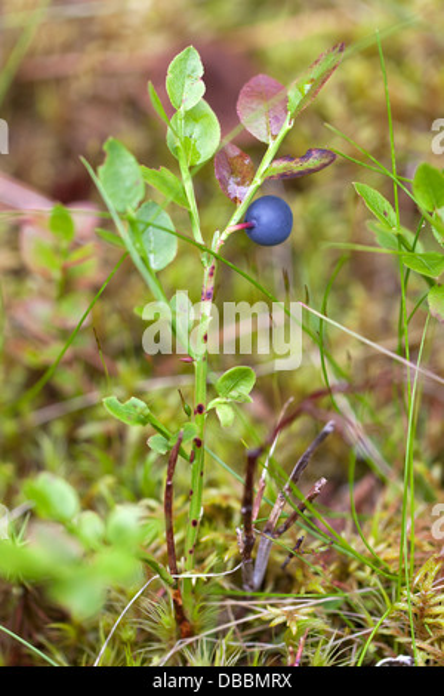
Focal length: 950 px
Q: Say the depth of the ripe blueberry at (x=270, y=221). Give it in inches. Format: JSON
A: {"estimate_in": 6.1}
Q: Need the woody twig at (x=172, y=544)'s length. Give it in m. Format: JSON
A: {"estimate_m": 0.036}
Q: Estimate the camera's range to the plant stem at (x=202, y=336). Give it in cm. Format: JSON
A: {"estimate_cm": 15.3}
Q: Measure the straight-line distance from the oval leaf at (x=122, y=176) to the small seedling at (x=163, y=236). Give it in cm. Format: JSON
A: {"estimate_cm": 1.4}
